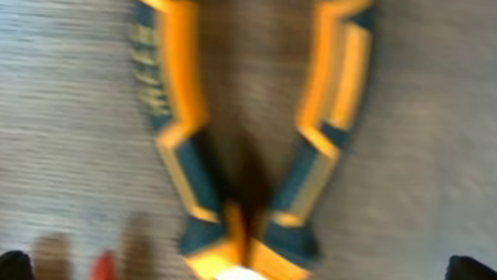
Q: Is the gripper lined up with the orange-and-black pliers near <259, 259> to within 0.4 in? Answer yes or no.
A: No
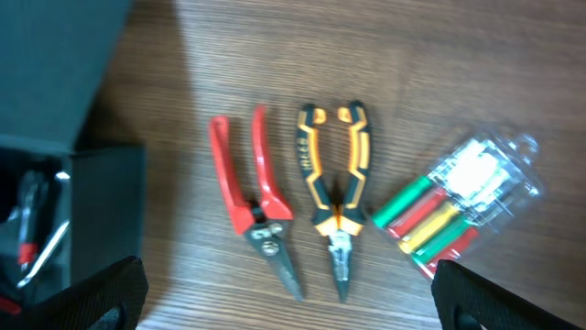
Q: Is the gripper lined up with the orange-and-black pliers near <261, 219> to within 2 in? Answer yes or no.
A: No
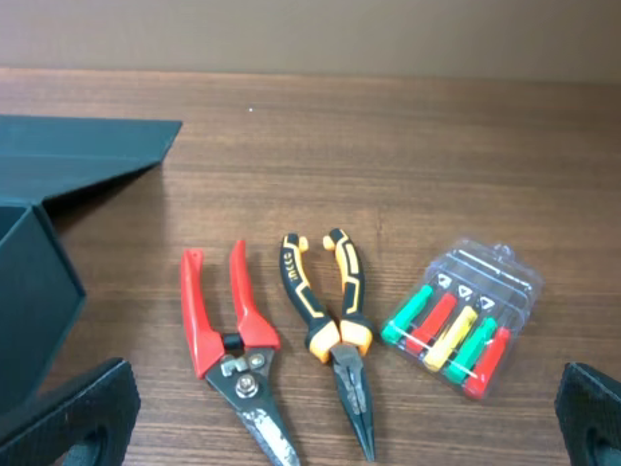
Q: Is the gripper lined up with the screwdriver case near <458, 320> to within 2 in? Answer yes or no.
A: No
